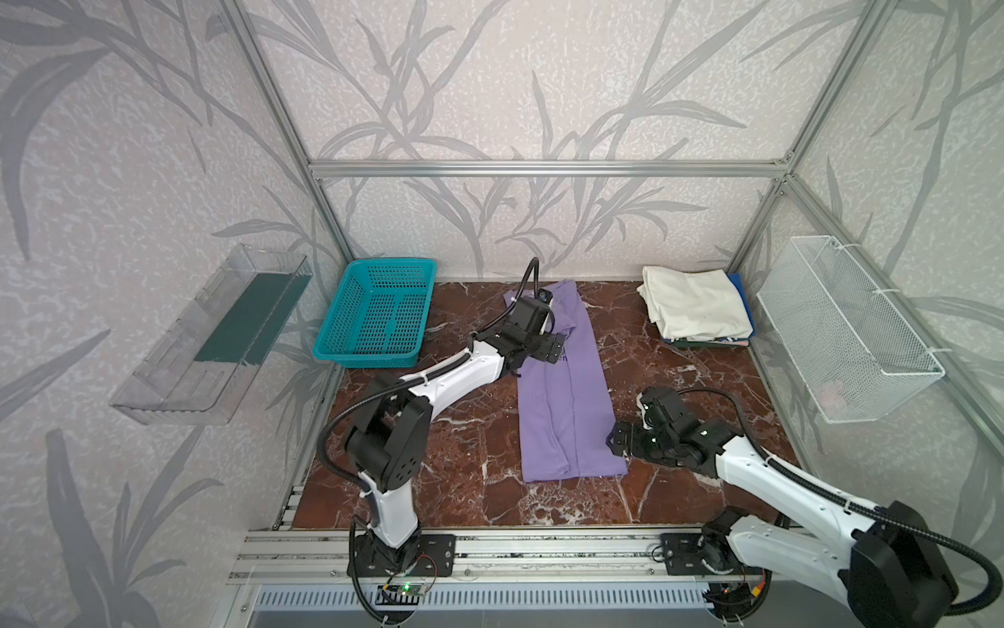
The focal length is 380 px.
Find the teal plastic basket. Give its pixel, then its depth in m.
(379, 317), 1.143 m
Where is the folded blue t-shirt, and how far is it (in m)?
(737, 278), 1.203 m
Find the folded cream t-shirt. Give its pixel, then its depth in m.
(704, 304), 1.061 m
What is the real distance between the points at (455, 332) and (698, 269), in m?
0.806
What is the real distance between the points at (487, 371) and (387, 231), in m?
0.714
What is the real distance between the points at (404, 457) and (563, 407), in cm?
52.3
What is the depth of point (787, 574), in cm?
55.5
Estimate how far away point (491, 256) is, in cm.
122.2
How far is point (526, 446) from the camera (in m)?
0.888
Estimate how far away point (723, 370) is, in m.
1.034
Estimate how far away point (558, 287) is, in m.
1.217
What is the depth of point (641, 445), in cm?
75.4
